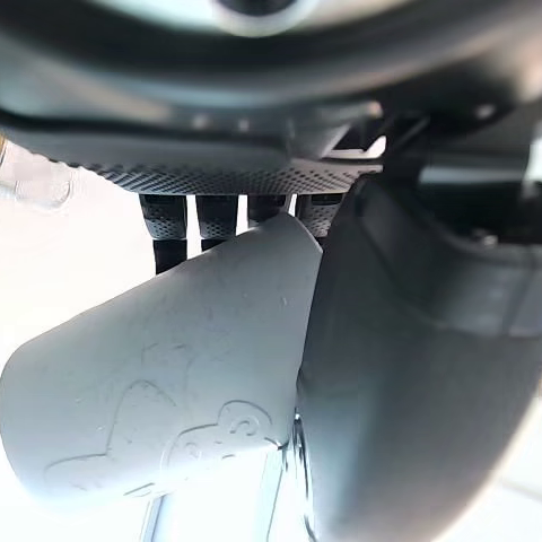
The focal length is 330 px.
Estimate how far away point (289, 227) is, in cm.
9.4
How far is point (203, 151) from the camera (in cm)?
6.1
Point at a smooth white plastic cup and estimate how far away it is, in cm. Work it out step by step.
Pixel: (169, 381)
Opposite edges: (132, 289), (217, 461)
Span in the image = sqrt((217 - 132)**2 + (461 - 289)**2) = 192 px
Actual span ~ 5.2 cm
Distance from the camera = focal length * actual span / span in the image = 330 * 5.2 / 192 = 8.9 cm
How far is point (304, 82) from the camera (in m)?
0.05
